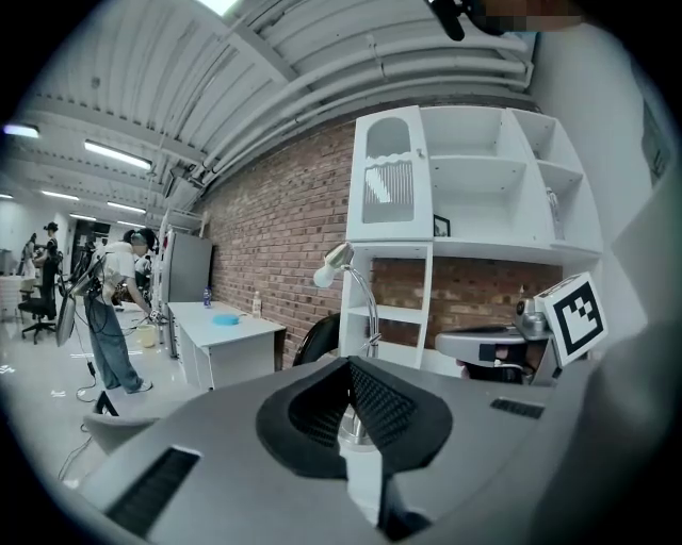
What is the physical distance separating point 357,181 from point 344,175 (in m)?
0.50

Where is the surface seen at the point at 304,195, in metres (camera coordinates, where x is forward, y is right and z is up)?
(1.111, -0.287, 0.588)

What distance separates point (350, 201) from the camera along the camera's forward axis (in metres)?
0.58

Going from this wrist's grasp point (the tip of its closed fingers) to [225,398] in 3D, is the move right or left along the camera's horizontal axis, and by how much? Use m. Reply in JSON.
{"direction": "left", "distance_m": 0.065}

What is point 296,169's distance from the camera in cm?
118.4

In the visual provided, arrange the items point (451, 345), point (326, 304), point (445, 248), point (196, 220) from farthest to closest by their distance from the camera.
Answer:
point (196, 220)
point (326, 304)
point (445, 248)
point (451, 345)

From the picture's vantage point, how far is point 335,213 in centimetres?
97.8

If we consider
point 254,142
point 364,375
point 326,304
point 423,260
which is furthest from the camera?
point 254,142

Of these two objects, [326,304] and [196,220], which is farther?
[196,220]

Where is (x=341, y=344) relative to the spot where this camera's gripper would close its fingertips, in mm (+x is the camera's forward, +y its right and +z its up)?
(460, -13, -210)

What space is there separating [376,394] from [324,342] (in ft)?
1.61

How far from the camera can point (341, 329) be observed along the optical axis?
57.5cm

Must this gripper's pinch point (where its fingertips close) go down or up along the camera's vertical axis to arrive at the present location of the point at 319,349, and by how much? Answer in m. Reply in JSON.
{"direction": "down", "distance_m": 0.199}

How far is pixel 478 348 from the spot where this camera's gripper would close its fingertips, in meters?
0.14

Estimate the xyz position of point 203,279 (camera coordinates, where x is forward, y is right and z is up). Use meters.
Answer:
(1.614, -1.720, -0.068)

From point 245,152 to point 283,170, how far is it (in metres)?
0.74

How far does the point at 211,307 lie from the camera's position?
129.7cm

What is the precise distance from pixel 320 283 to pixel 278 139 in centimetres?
190.3

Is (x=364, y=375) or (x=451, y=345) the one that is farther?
(x=451, y=345)

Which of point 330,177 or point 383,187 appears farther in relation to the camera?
point 330,177

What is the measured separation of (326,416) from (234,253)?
1837 millimetres

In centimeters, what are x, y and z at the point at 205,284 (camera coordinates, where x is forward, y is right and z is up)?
(164.3, -171.3, -13.5)

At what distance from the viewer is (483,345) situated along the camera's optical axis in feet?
0.42

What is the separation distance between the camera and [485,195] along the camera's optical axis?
0.55 m

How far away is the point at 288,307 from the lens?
43.37 inches

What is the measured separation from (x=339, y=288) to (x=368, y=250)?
0.38m

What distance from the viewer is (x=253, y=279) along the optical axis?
1312mm
